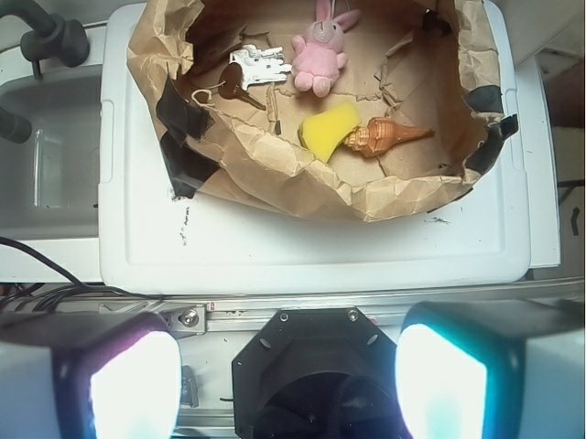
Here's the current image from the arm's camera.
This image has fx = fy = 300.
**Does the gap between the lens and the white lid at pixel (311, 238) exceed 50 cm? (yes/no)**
no

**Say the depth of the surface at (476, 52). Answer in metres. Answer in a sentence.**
Along the camera's viewing axis, the surface at (476, 52) is 0.185 m out.

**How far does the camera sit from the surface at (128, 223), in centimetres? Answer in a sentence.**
In this image, the depth of the surface at (128, 223) is roughly 27.9 cm.

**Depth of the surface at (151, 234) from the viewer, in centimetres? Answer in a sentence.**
The surface at (151, 234) appears at a camera distance of 27.7 cm.

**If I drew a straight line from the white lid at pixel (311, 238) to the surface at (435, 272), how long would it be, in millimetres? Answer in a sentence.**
Between the white lid at pixel (311, 238) and the surface at (435, 272), the distance is 116 mm.

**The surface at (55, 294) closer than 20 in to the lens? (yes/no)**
yes

